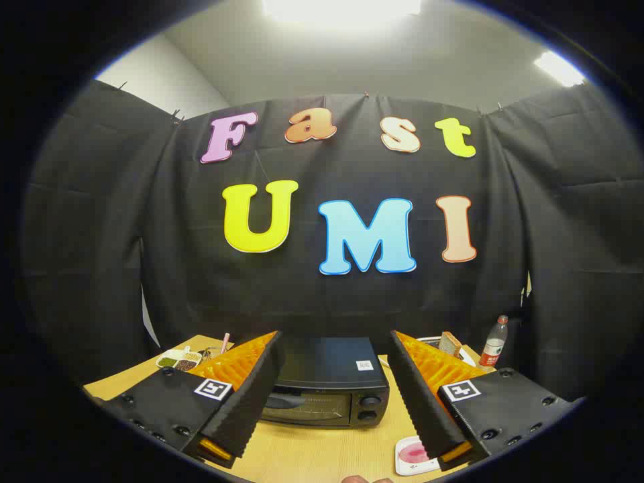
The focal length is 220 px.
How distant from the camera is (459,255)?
2.321ft

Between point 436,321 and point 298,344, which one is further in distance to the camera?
point 436,321

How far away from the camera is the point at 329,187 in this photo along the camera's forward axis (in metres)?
0.783

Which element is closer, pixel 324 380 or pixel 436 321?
pixel 324 380

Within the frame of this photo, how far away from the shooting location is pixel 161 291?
794 mm

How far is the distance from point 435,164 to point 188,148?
1195mm

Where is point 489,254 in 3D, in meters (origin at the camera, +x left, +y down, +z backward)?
(-0.674, 0.059, -0.682)

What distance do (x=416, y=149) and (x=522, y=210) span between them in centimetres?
59.5

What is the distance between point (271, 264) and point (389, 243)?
1.434 feet

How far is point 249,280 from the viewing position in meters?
0.780

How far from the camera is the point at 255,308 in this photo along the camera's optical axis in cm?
76.8

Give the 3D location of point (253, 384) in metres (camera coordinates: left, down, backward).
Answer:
(0.034, 0.075, -0.074)

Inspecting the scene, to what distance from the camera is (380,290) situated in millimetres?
737

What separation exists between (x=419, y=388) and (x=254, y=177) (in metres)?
0.904

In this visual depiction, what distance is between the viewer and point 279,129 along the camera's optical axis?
83.3cm

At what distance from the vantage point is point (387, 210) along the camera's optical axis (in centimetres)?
75.3

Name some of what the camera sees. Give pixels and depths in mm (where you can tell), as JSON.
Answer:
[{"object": "wooden table", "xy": [309, 453]}, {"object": "black toaster oven", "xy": [329, 389], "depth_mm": 274}, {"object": "white plate", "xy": [466, 357]}, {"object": "red label", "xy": [494, 343], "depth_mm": 421}]

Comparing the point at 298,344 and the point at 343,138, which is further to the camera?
the point at 343,138
